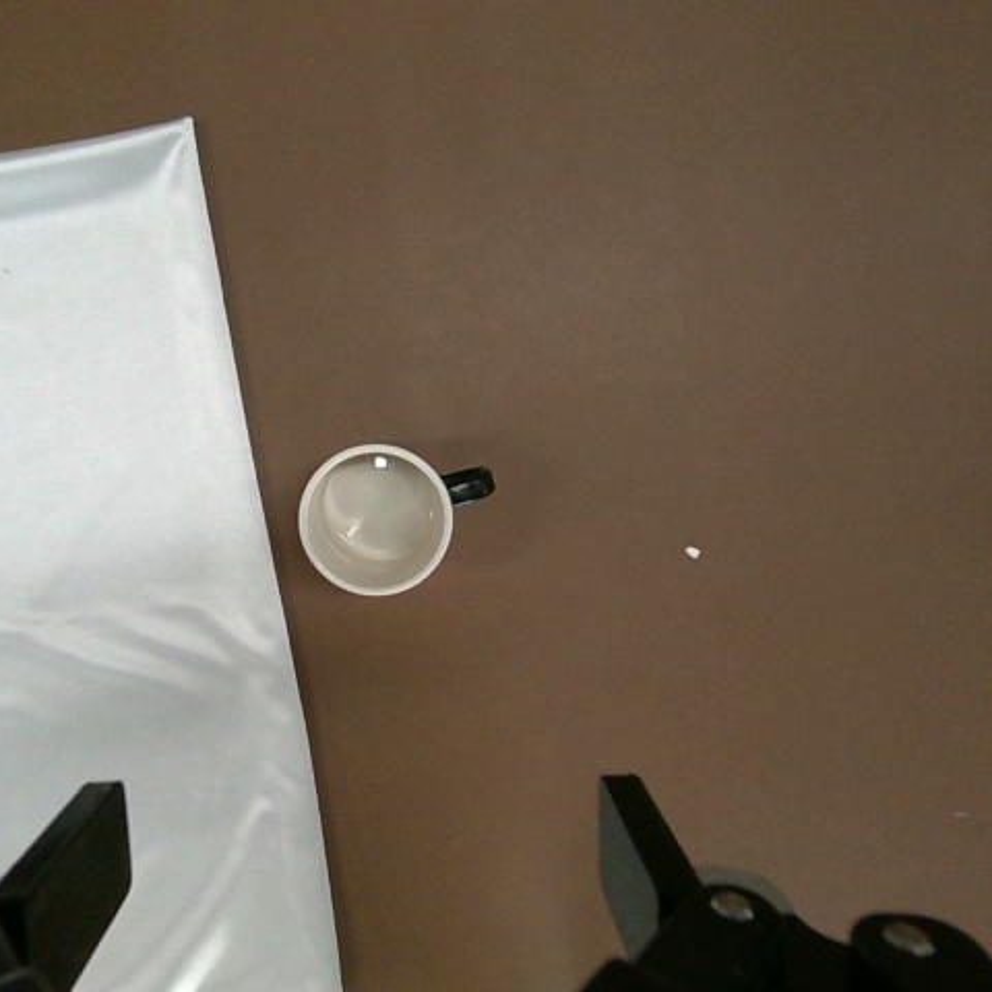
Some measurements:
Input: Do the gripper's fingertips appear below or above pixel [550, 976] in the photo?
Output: Above.
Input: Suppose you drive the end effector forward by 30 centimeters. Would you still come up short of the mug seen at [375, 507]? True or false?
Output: True.
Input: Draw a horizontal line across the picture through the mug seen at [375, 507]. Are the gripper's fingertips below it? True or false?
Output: True.
